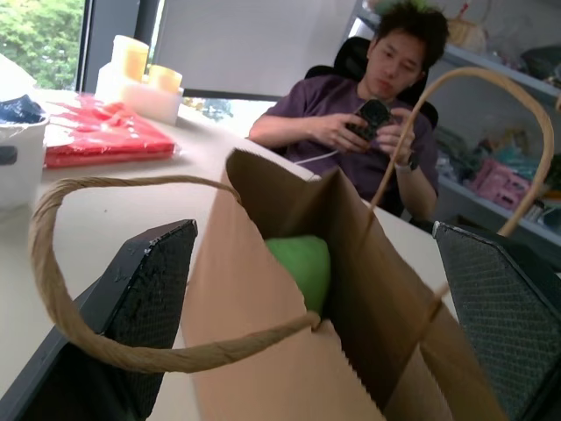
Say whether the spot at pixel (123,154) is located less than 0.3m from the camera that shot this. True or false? False
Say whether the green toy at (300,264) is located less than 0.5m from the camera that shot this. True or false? True
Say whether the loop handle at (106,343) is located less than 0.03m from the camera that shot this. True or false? False
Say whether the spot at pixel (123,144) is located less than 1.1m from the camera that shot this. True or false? True
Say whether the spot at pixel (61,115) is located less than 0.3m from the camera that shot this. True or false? False
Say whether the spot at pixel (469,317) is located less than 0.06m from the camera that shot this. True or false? False
